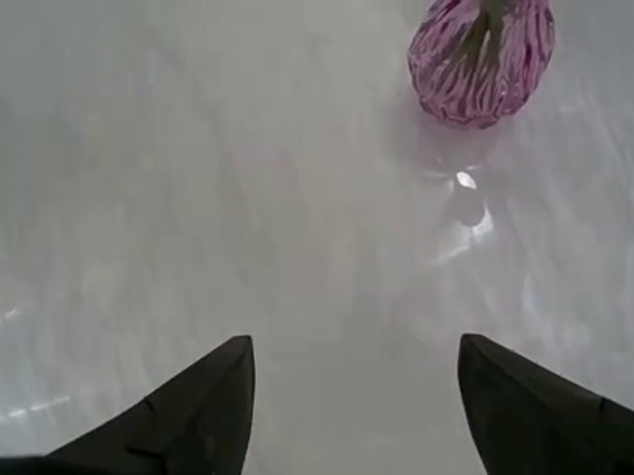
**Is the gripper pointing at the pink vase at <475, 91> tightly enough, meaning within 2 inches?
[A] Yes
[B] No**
B

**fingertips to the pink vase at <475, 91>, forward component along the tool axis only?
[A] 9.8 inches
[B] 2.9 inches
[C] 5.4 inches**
C

